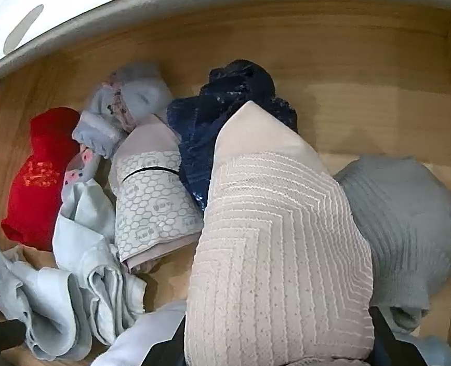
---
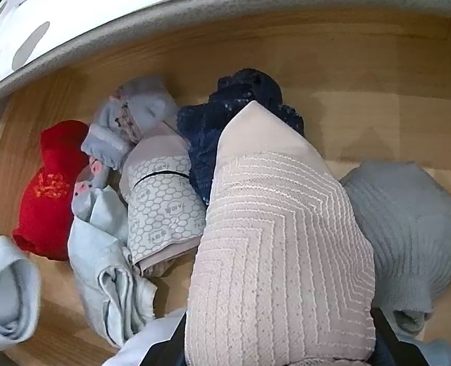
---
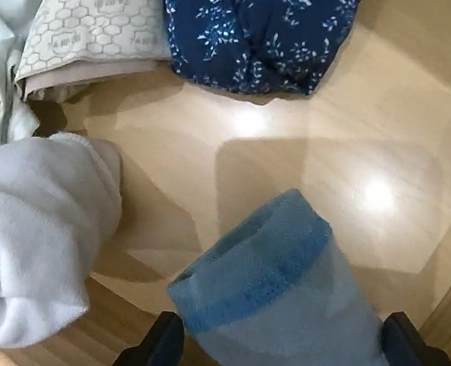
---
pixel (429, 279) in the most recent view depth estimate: 6 inches.
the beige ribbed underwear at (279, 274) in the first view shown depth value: 3 inches.
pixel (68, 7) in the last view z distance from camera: 4 inches.
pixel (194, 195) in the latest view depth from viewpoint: 7 inches.
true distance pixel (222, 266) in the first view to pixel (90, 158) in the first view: 7 inches.
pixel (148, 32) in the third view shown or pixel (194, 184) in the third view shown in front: Pixel (148, 32) in the third view shown.
